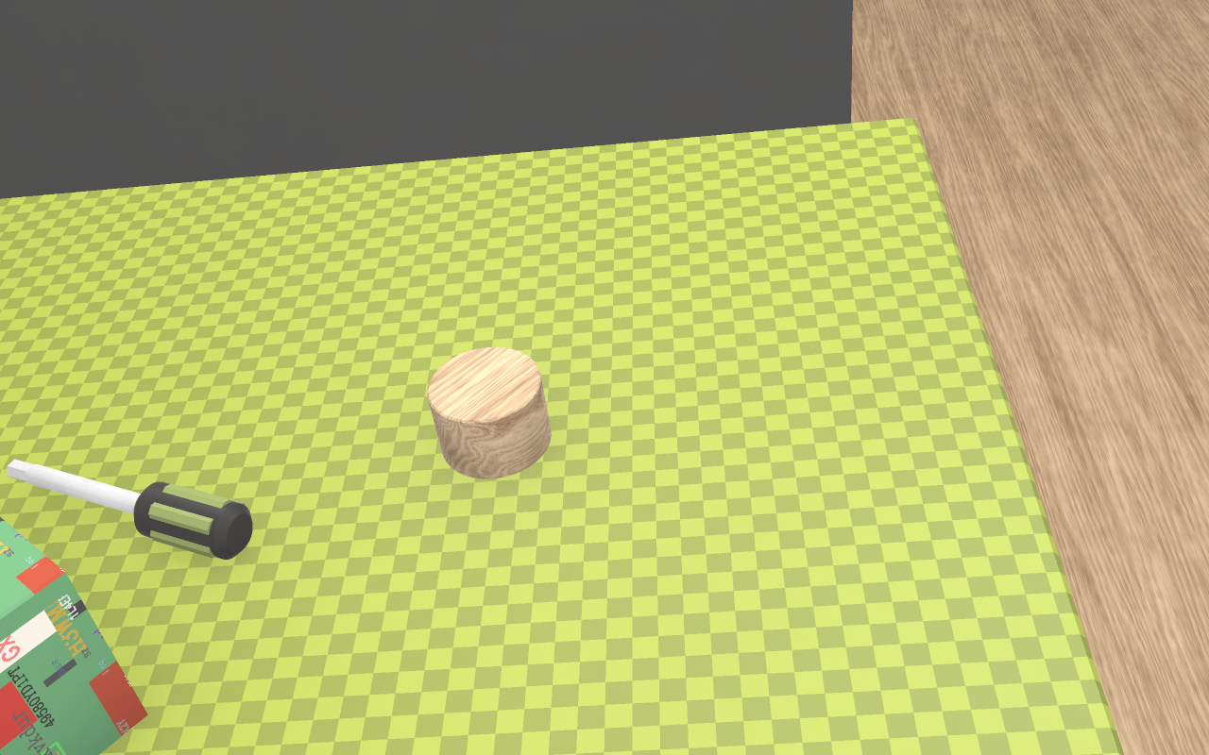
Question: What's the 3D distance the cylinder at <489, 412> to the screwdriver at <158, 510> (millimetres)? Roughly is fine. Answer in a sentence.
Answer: The Euclidean distance from the cylinder at <489, 412> to the screwdriver at <158, 510> measures 118 mm.

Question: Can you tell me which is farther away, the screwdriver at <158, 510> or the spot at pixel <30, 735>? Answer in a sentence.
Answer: Between the screwdriver at <158, 510> and the spot at pixel <30, 735>, the one lying at greater depth is the screwdriver at <158, 510>.

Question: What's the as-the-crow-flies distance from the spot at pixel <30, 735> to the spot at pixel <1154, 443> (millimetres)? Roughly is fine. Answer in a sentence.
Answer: The 3D distance between the spot at pixel <30, 735> and the spot at pixel <1154, 443> comes to 1468 mm.

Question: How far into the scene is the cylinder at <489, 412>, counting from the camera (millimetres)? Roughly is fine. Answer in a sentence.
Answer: Relative to the camera, the cylinder at <489, 412> sits at a depth of 451 mm.

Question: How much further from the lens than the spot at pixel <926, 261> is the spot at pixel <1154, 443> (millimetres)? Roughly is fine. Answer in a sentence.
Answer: Measured from the camera, the spot at pixel <1154, 443> sits behind the spot at pixel <926, 261> by 1044 mm.

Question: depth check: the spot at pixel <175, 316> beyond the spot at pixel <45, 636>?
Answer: Yes

